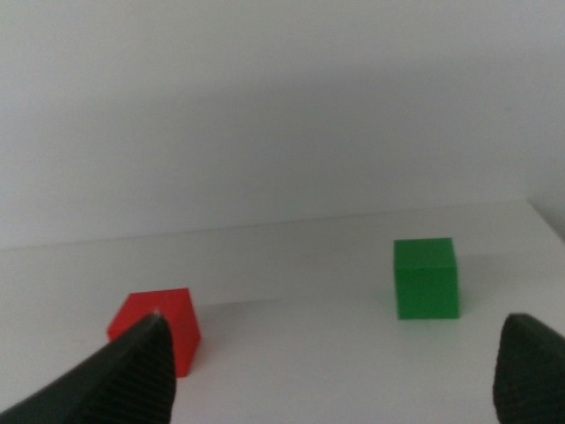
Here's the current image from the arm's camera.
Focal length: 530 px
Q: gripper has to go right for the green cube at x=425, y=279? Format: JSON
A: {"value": true}
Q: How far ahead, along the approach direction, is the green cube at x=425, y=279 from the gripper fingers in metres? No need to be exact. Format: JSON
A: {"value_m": 0.28}
